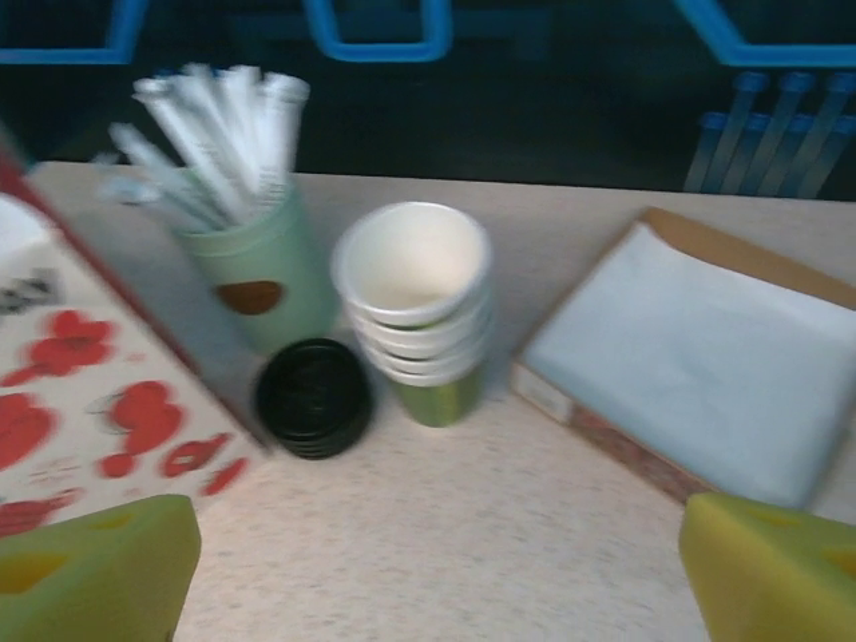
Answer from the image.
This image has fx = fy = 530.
Distance from the fingertips to the pale-green cup @ x=262, y=266: 35 cm.
Aligning the TCP with the white napkin @ x=720, y=367 requires a shift to the right.
Along the tool axis, the white napkin @ x=720, y=367 sits beyond the tool tip by 29 cm.
